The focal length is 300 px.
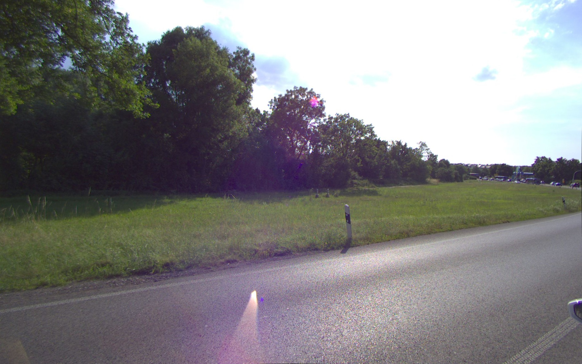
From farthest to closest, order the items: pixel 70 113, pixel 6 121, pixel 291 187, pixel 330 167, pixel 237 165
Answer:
1. pixel 330 167
2. pixel 291 187
3. pixel 237 165
4. pixel 70 113
5. pixel 6 121

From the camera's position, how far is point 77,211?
15505 millimetres

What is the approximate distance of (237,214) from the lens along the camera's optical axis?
53.2 ft

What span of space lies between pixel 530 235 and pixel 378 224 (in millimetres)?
4612

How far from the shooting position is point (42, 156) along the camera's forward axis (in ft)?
81.7

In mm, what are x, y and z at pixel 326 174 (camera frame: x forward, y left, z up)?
(50650, -5725, 1552)

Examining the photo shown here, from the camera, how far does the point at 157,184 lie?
28915mm

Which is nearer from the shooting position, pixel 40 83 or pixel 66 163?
pixel 40 83

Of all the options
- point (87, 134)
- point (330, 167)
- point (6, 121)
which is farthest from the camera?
point (330, 167)

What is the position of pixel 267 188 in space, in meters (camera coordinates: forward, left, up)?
(39.10, 3.39, -0.52)

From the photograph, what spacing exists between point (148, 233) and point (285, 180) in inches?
1331

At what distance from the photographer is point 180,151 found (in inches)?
1407

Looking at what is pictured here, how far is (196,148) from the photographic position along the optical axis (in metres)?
35.1

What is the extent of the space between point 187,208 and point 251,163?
19.1 metres

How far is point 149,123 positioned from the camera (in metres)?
29.0

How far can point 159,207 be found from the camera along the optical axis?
18.1m

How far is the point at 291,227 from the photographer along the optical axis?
32.6 feet

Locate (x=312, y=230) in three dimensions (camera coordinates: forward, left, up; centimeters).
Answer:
(900, -58, -133)

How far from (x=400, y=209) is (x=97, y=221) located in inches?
695

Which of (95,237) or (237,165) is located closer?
(95,237)

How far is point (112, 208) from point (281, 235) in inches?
542

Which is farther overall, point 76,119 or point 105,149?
point 105,149

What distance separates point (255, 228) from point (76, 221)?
8.84m
